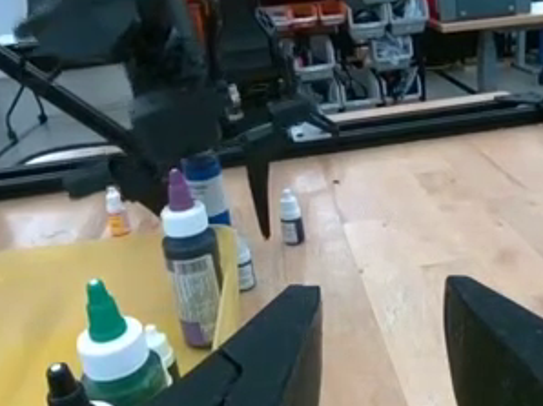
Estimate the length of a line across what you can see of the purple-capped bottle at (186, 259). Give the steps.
Actual size ≈ 3.2 cm
Edges: (166, 263), (217, 253)
Apparent size = √((217 - 166)² + (263 - 253)²) = 52 px
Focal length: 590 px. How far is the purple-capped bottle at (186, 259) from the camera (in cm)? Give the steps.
Depth = focal length × actual size / apparent size = 590 × 3.2 / 52 = 36.3 cm
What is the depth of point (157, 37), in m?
0.366
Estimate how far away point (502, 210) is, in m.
0.542
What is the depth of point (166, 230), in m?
0.350
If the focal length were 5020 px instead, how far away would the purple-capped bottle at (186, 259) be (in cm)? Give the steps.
Depth = focal length × actual size / apparent size = 5020 × 3.2 / 52 = 308.9 cm
